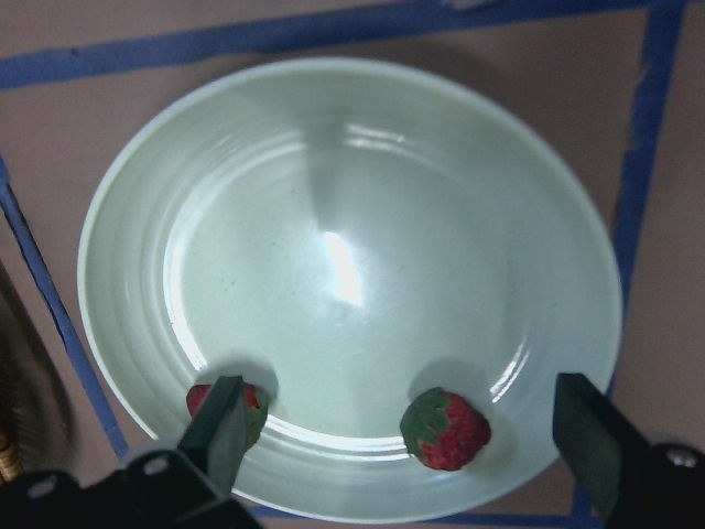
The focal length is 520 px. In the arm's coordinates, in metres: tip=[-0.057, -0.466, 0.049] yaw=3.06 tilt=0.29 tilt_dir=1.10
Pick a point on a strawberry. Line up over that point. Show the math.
Strawberry: at (444, 430)
Where the gripper would land: (406, 307)
Offset right in the image ~ 0.017 m
Offset up in the image ~ -0.045 m
Image right, in the arm's axes = (cos(yaw), sin(yaw)) = (cos(3.06), sin(3.06)) = (-0.997, 0.082)
Image up, in the arm's axes = (-sin(yaw), cos(yaw)) = (-0.082, -0.997)
Move = offset right * image right + offset up * image up = 0.017 * (-0.997, 0.082) + (-0.045) * (-0.082, -0.997) = (-0.013, 0.046) m
Target = tip + move = (-0.057, -0.466) + (-0.013, 0.046) = (-0.070, -0.420) m
Length of the move = sqrt((-0.013)**2 + 0.046**2) = 0.048 m
Lined up before moving (within 0.02 m)? 0.048 >= 0.02, so no
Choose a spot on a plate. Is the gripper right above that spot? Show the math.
Plate: at (346, 234)
Where the gripper would land: (406, 307)
Offset right in the image ~ -0.023 m
Offset up in the image ~ 0.031 m
Image right, in the arm's axes = (cos(yaw), sin(yaw)) = (cos(3.06), sin(3.06)) = (-0.997, 0.082)
Image up, in the arm's axes = (-sin(yaw), cos(yaw)) = (-0.082, -0.997)
Move = offset right * image right + offset up * image up = -0.023 * (-0.997, 0.082) + 0.031 * (-0.082, -0.997) = (0.020, -0.033) m
Target = tip + move = (-0.057, -0.466) + (0.020, -0.033) = (-0.037, -0.499) m
Length of the move = sqrt(0.020**2 + (-0.033)**2) = 0.039 m
Lined up (within 0.02 m)? 0.039 >= 0.02, so no
